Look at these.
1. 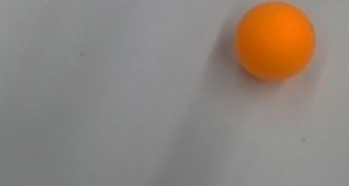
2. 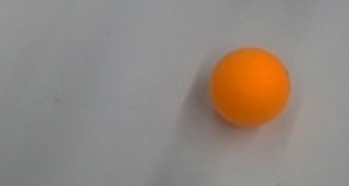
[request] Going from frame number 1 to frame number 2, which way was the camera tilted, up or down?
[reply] up
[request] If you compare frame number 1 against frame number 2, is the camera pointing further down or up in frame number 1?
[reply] down
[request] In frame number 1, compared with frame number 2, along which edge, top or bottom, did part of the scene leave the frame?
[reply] top
